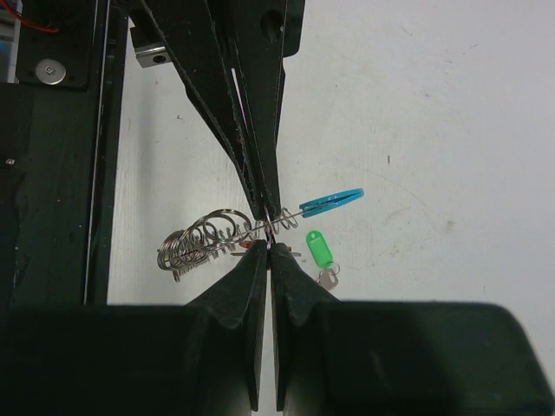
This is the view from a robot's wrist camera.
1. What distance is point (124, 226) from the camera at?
37.4 cm
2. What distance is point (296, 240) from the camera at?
42.2 cm
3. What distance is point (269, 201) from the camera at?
14.8 cm
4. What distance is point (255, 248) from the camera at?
13.3 cm
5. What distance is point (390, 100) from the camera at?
48.5 cm
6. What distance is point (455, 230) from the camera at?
48.3 cm
